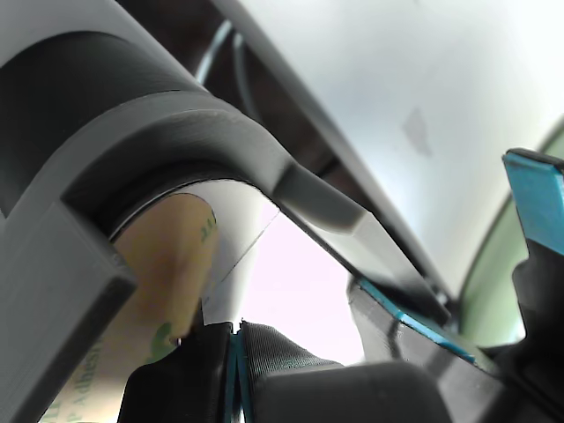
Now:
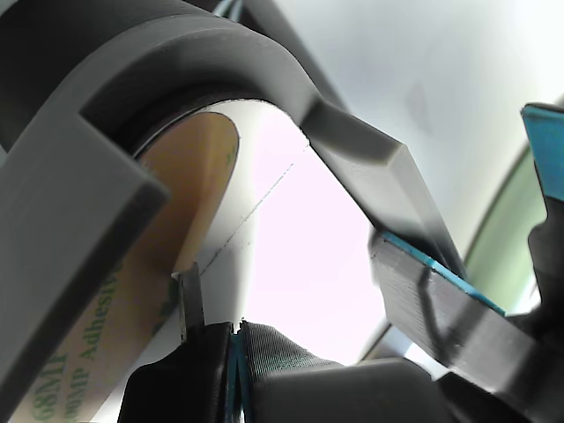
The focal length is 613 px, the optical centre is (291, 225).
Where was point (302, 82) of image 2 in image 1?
[274, 151]
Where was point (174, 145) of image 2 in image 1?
[148, 226]
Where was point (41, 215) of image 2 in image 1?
[30, 295]
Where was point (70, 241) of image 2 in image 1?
[53, 322]
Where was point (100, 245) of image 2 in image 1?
[78, 328]
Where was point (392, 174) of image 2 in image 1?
[358, 240]
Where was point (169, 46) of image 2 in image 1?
[141, 132]
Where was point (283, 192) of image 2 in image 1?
[257, 254]
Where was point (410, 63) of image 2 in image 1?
[408, 89]
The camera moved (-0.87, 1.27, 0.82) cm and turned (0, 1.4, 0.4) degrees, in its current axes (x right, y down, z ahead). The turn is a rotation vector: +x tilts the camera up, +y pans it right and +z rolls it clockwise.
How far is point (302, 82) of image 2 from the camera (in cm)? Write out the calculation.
Match in image 1: (274, 151)
Lens distortion: small
Without the rotation = (274, 151) rotated by (0, -1.4, -0.4) degrees = (258, 151)
Parallax in y = 151 - 82 = 69 px
Pixels from centre = 151 - 225 = -74 px
Depth = (focal length × move down - pixels from centre × move ahead) / parallax = (613 × 1.27 - (-74) × 0.82) / 69 = (778.51 - (-60.68)) / 69 = 839.19 / 69 = 12.2 cm
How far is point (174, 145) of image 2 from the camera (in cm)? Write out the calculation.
Match in image 1: (148, 226)
Lens distortion: small
Without the rotation = (148, 226) rotated by (0, -1.4, -0.4) degrees = (132, 227)
Parallax in y = 227 - 145 = 82 px
Pixels from centre = 227 - 225 = 2 px
Depth = (focal length × move down - pixels from centre × move ahead) / parallax = (613 × 1.27 - 2 × 0.82) / 82 = (778.51 - 1.64) / 82 = 776.87 / 82 = 9.5 cm
